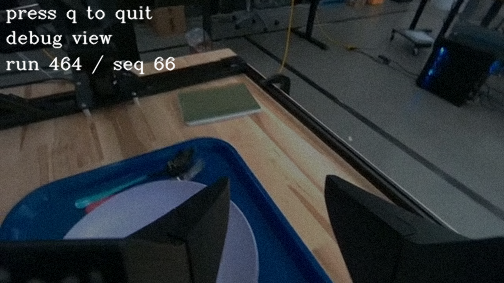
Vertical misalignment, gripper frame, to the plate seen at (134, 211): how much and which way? 175 mm down.
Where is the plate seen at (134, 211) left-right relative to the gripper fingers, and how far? 192 mm left.
